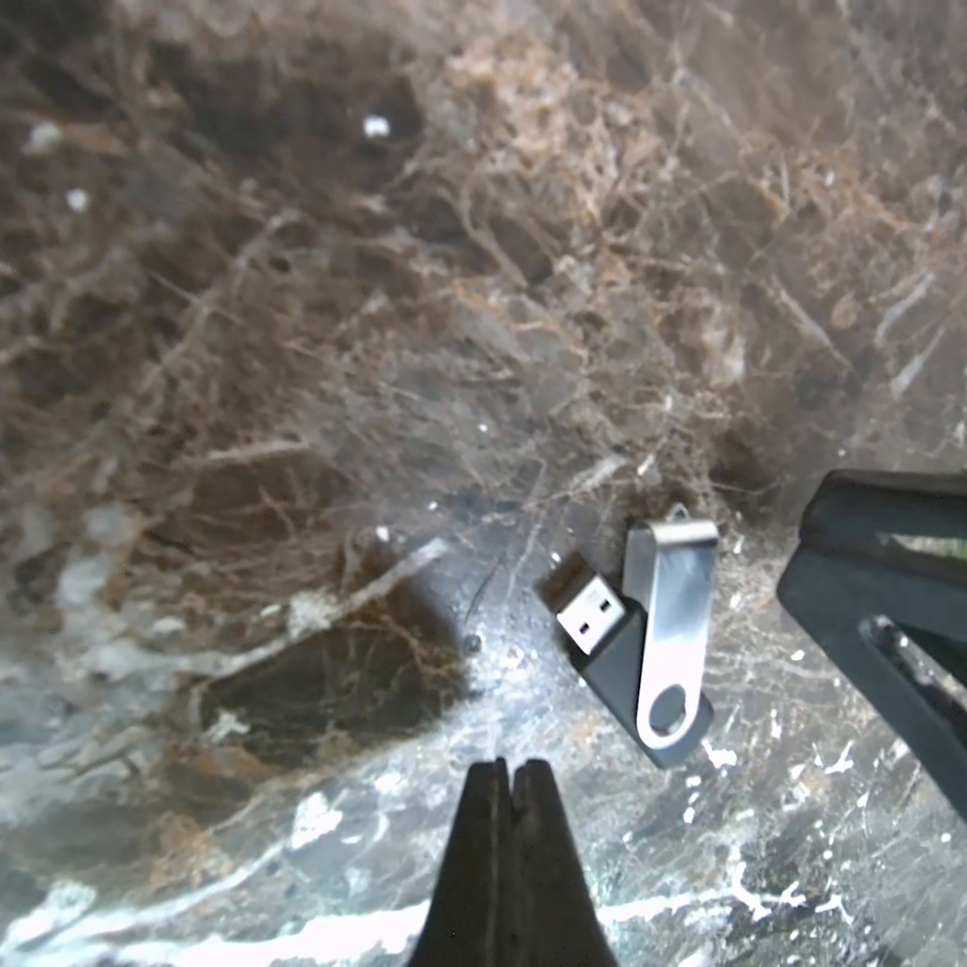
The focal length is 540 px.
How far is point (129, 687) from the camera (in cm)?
8.2
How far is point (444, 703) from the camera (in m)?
0.106
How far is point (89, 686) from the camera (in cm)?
7.9
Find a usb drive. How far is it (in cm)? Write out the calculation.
Location: (638, 632)
Edges: (633, 738), (637, 527)
Size in pixels = sqrt((637 - 633)**2 + (738 - 527)**2) = 211 px
Actual size ~ 4.3 cm
Depth = focal length * actual size / size in pixels = 540 * 4.3 / 211 = 11.0 cm
